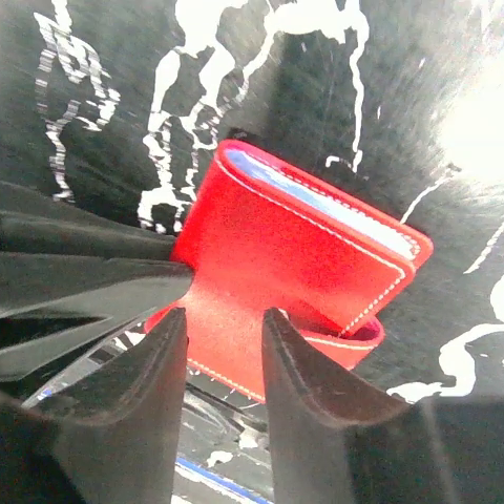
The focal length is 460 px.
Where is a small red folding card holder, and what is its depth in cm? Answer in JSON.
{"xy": [288, 247], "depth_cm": 15.3}
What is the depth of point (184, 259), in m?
0.17
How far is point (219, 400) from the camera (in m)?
0.26
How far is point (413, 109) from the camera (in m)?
0.13
